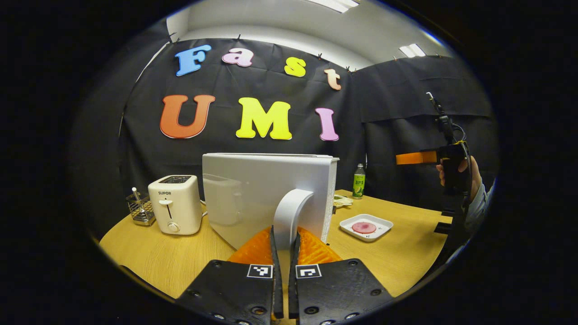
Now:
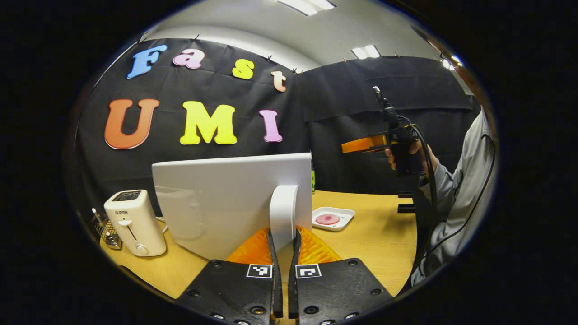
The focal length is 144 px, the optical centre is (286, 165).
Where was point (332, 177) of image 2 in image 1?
[384, 183]
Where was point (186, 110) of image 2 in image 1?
[242, 106]
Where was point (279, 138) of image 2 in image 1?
[335, 137]
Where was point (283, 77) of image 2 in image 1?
[337, 76]
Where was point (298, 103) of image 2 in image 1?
[354, 102]
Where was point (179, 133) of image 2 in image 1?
[235, 127]
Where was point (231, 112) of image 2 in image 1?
[287, 108]
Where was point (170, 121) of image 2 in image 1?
[227, 115]
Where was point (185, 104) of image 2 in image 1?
[241, 100]
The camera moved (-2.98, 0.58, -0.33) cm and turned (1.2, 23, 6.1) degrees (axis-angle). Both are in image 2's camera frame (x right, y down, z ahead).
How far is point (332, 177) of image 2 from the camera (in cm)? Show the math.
Same point in image 1: (384, 183)
Lens distortion: too large to triangulate
Estimated depth ~ 116.3 cm
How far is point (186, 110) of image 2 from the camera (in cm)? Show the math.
Same point in image 1: (242, 106)
Lens distortion: too large to triangulate
Estimated depth ~ 56.9 cm
